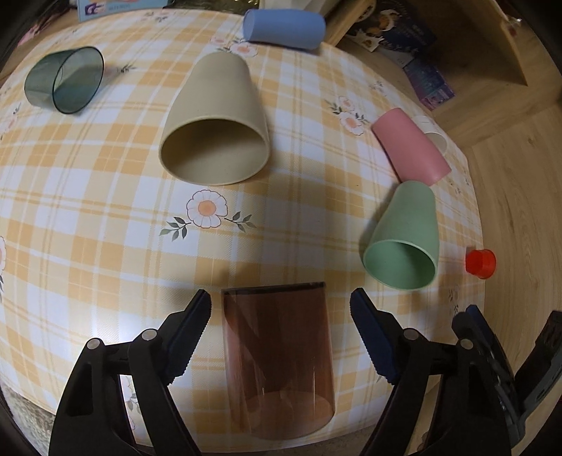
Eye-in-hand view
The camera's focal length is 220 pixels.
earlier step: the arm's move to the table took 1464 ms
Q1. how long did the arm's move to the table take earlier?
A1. it took 1464 ms.

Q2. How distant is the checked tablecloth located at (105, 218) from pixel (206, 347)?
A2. roughly 12.3 cm

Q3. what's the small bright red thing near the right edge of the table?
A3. a small red cap or cup

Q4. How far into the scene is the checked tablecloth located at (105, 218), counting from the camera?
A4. roughly 12.3 cm

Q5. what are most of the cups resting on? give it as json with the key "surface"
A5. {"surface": "table with a yellow and white checked floral tablecloth"}

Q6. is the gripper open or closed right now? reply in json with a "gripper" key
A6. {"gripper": "open"}

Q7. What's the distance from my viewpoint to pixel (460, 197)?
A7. roughly 36.1 cm

